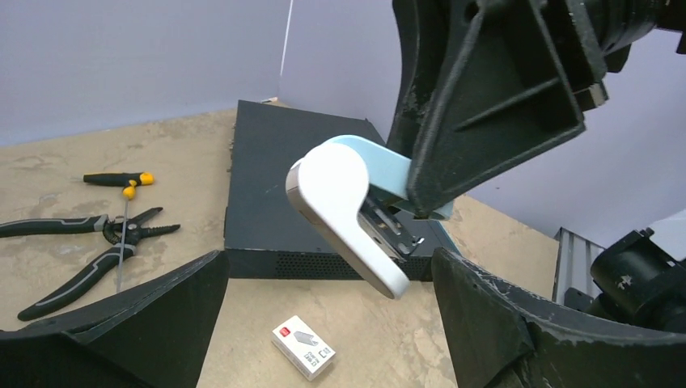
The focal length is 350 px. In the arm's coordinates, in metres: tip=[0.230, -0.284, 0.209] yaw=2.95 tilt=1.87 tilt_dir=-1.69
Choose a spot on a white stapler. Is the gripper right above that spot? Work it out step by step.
White stapler: at (346, 179)
Where the gripper would land: (330, 255)
Error right in the picture ≈ -0.002 m
Error up in the picture ≈ -0.009 m, ignoring height (the point only appears above the landing spot because of the viewpoint)
Picture right, in the arm's axes = (cos(yaw), sin(yaw)) = (cos(2.95), sin(2.95)) = (-0.982, 0.190)
Picture up, in the arm's axes = (-sin(yaw), cos(yaw)) = (-0.190, -0.982)
Move = error right × picture right + error up × picture up = -0.002 × (-0.982, 0.190) + (-0.009) × (-0.190, -0.982) = (0.004, 0.008) m
New position = tip + move = (0.230, -0.284) + (0.004, 0.008) = (0.234, -0.276) m
Distance to move = √(0.004² + 0.008²) = 0.009 m
Lined up (within 0.02 m)? 0.009 < 0.02, so yes
